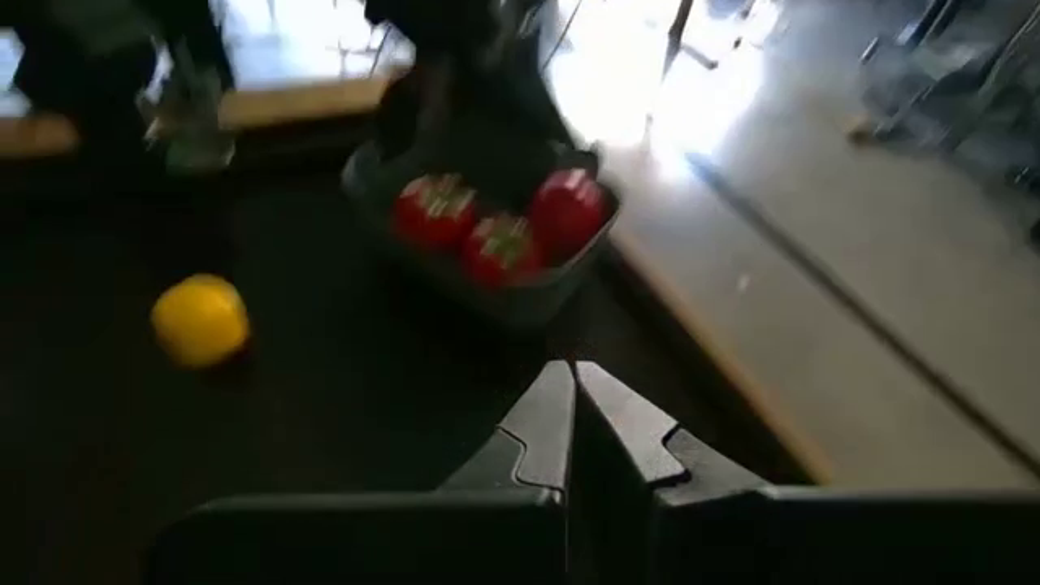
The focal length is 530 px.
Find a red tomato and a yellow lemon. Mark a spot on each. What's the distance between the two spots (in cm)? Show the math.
Red tomato: pixel (499, 249), depth ≈ 39.4 cm
Yellow lemon: pixel (200, 322), depth ≈ 35.2 cm
Offset across the image ≈ 20.5 cm
Depth offset = 39.4 - 35.2 = 4.2 cm
Straight-line distance = √(offset across the image² + depth offset²) = √(20.5² + 4.2²) = 20.9 cm
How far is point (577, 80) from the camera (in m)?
2.652
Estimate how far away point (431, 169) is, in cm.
50.3
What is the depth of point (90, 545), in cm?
29.2
